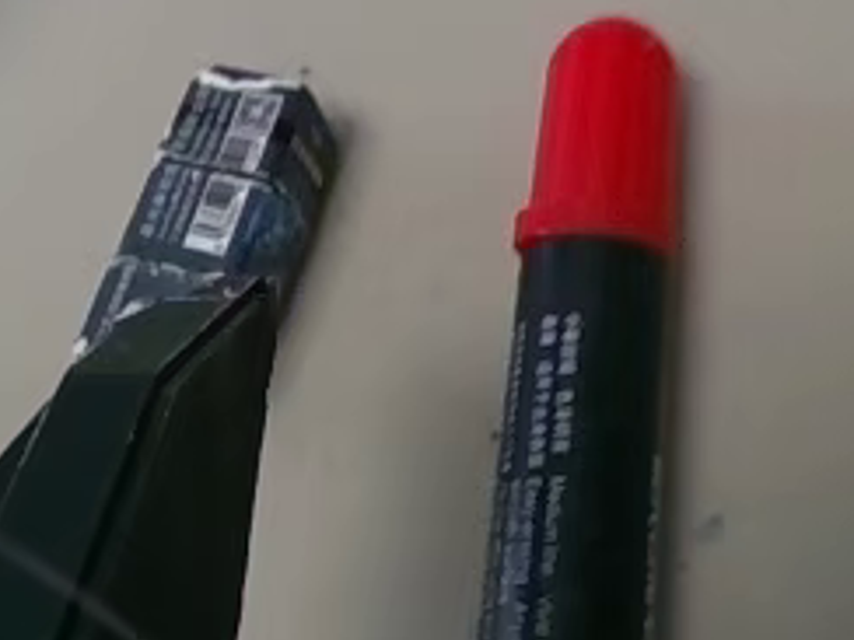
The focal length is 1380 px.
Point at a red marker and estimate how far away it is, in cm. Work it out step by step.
Location: (575, 424)
Edge pixels: (498, 439), (665, 455)
Apparent span = √((665 − 498)² + (455 − 439)²) = 168 px
True span ≈ 1.8 cm
Depth = focal length × true span ÷ apparent span = 1380 × 1.8 ÷ 168 = 14.8 cm
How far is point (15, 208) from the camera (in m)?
0.178
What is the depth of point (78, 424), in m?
0.094
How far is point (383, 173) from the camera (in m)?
0.175
